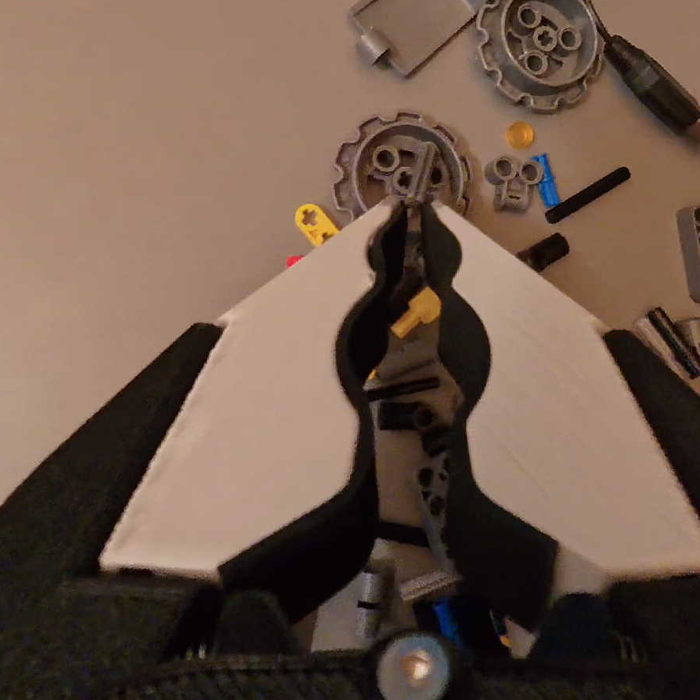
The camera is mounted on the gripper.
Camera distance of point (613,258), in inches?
7.4 inches
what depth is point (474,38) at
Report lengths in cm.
17.7 centimeters
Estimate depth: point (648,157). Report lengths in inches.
7.4 inches
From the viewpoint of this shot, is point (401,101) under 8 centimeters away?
no
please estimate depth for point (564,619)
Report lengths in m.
0.061 meters
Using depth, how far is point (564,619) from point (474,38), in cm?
16.7 centimeters
